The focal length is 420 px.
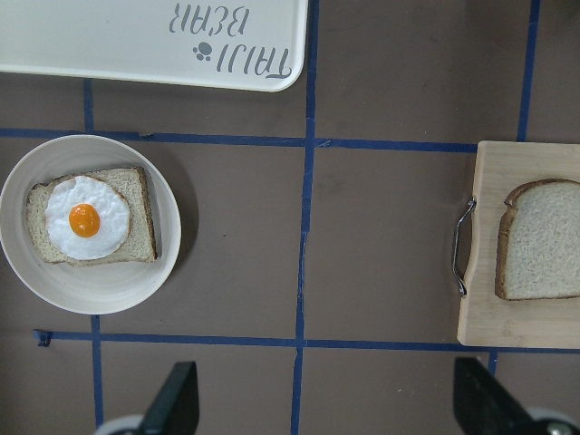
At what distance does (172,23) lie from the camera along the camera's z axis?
1.469 ft

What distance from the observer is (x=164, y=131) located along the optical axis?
46.8 cm

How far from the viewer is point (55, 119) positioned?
0.47 m

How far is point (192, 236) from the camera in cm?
48.6

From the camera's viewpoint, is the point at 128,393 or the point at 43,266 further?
the point at 128,393

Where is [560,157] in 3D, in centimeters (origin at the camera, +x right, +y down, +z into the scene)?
(29.6, -6.6, 46.2)

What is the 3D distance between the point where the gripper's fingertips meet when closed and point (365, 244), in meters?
0.34

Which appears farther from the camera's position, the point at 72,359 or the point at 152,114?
the point at 72,359

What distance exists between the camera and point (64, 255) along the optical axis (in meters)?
0.47

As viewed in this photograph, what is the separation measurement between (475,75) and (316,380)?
1.301 feet

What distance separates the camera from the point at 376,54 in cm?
45.6

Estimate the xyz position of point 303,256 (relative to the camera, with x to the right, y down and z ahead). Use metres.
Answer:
(0.013, 0.045, 0.491)

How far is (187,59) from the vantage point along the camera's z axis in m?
0.45

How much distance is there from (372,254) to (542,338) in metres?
0.23

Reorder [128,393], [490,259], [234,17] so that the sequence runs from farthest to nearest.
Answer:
[128,393]
[490,259]
[234,17]

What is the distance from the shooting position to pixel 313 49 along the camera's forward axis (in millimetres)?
455

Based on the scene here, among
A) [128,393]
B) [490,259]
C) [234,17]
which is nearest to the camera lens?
[234,17]

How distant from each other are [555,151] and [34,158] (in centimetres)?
56.4

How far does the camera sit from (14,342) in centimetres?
50.6

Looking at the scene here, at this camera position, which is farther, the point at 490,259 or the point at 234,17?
the point at 490,259

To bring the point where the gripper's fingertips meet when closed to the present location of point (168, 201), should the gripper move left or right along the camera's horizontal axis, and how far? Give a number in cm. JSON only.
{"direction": "left", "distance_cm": 14.8}

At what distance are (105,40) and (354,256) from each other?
1.190 feet

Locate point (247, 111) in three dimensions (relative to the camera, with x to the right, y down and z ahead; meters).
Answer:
(-0.049, -0.116, 0.465)

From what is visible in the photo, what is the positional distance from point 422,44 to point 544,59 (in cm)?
13.5

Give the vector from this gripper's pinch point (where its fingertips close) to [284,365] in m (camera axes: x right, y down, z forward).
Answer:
(-0.021, 0.122, 0.352)

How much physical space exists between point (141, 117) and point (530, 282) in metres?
0.47

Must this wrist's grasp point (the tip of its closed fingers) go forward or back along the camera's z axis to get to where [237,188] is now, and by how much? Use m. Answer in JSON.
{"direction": "forward", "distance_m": 0.318}
